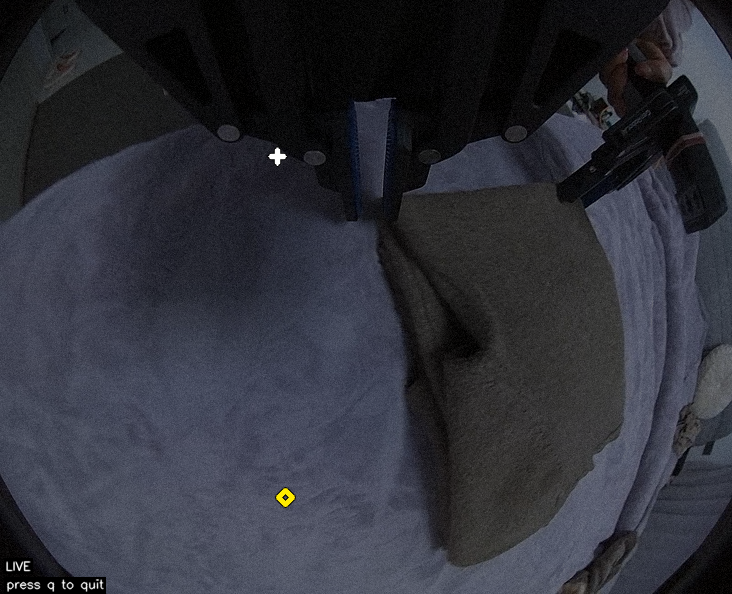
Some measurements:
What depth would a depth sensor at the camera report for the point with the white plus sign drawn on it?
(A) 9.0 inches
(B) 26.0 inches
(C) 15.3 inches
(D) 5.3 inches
(D)
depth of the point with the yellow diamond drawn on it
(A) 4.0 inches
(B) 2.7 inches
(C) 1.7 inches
(A)
